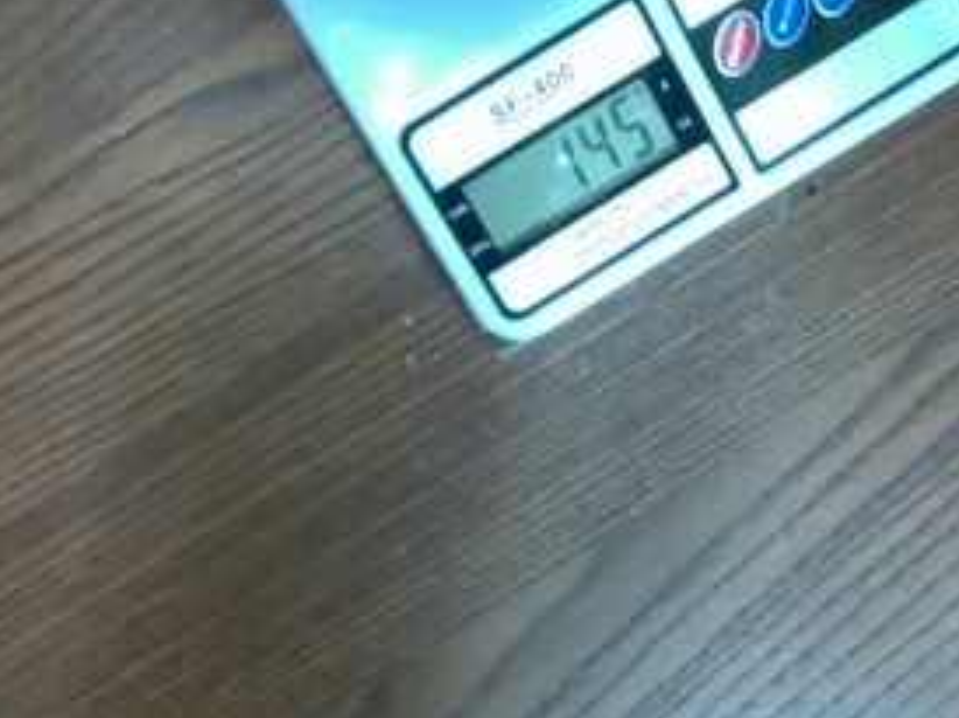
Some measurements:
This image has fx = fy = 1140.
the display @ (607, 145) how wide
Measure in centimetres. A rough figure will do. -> 2cm
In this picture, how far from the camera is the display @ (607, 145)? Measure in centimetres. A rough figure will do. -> 29cm
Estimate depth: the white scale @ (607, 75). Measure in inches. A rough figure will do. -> 11in
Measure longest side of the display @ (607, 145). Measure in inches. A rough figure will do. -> 2in
